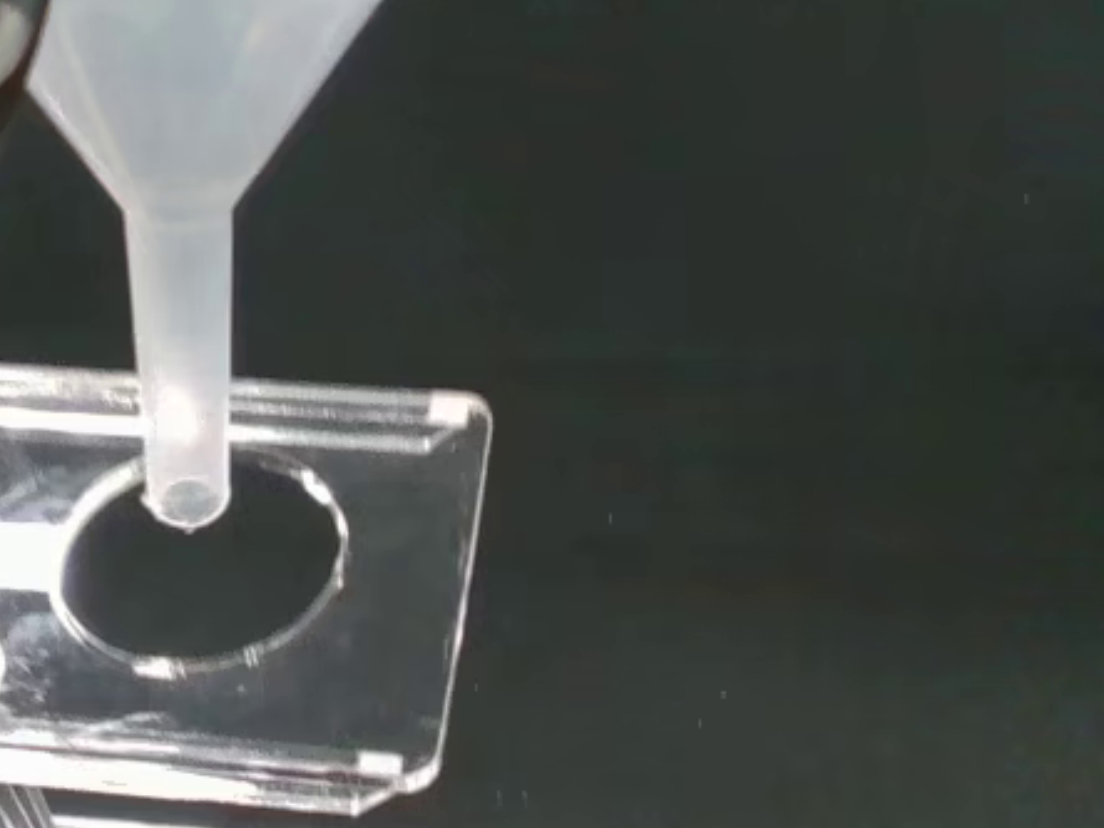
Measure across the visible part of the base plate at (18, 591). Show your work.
Real size: about 6.8 cm
Endpoints: (7, 781), (32, 369)
Size in the image = sqrt((32 - 7)^2 + (781 - 369)^2) = 413 px
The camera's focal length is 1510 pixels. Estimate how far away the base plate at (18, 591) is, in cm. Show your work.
Distance from the camera = focal length * real size / size in the image = 1510 * 6.8 / 413 = 24.9 cm
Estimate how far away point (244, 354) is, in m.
0.563
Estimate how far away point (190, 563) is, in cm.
49.2
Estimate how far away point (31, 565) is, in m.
0.242
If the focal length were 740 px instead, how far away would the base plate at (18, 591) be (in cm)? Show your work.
Distance from the camera = focal length * real size / size in the image = 740 * 6.8 / 413 = 12.2 cm
